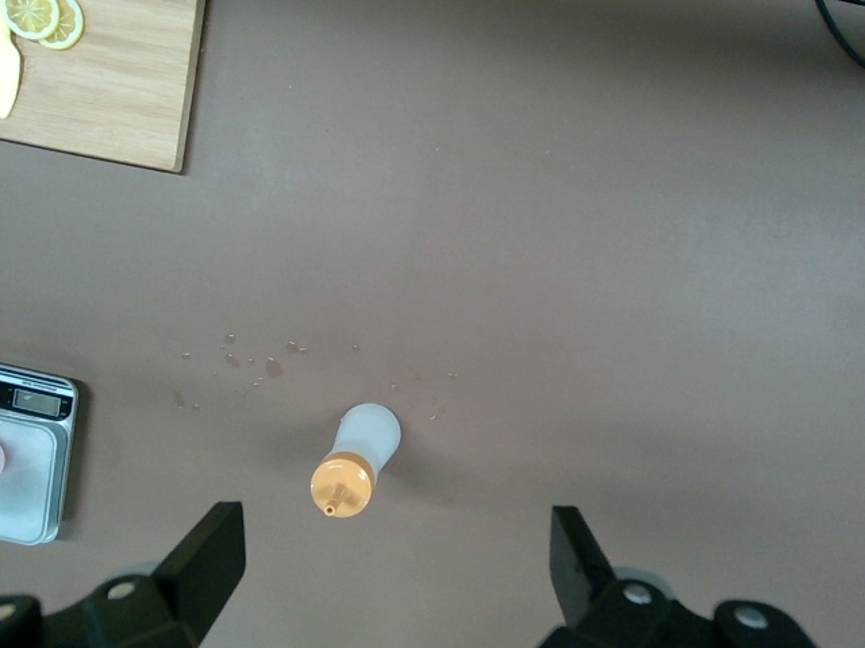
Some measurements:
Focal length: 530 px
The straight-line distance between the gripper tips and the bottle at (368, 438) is 361 millimetres.
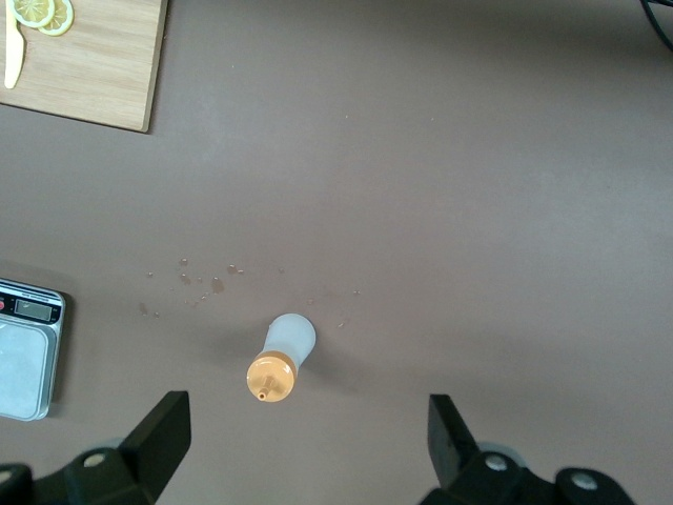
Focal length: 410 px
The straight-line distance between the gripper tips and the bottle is 374 millimetres.
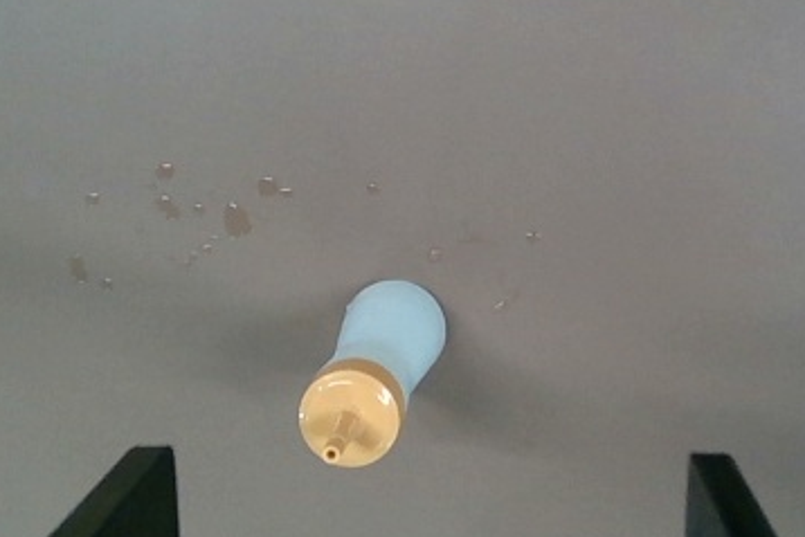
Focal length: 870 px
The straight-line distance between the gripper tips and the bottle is 374 millimetres.
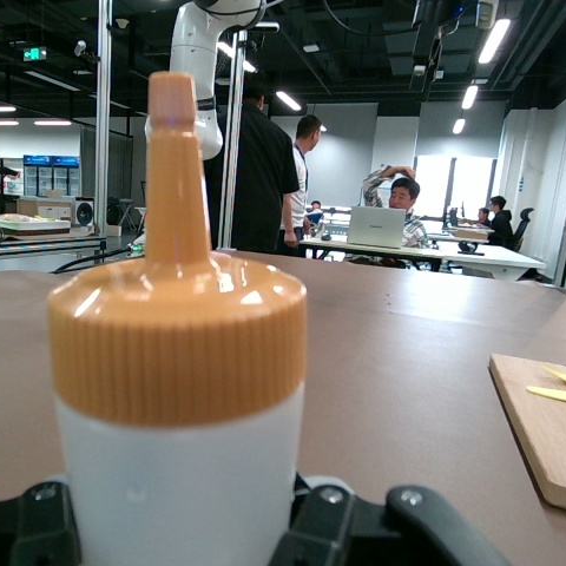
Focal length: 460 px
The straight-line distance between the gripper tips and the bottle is 102 millimetres.
